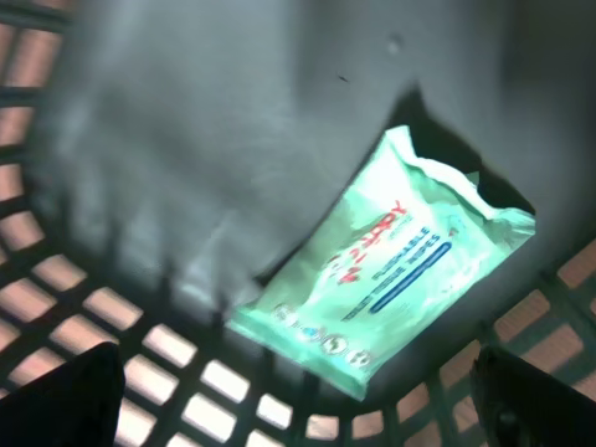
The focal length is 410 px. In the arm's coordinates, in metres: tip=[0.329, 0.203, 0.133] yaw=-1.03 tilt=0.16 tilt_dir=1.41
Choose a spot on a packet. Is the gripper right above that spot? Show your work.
Packet: pixel (410, 240)
Spot straight below the gripper: (320, 217)
Offset right in the image ≈ 0.040 m
Offset up in the image ≈ -0.002 m
Image right, in the arm's axes = (cos(yaw), sin(yaw)) = (cos(-1.03), sin(-1.03)) = (0.515, -0.857)
Image up, in the arm's axes = (-sin(yaw), cos(yaw)) = (0.857, 0.515)
Move = offset right · image right + offset up · image up = 0.040 · (0.515, -0.857) + (-0.002) · (0.857, 0.515) = (0.019, -0.035) m
Target = tip + move = (0.329, 0.203) + (0.019, -0.035) = (0.348, 0.168) m
Length of the move = √(0.019² + (-0.035)²) = 0.040 m
Lined up (within 0.02 m)? 0.040 ≥ 0.02, so no
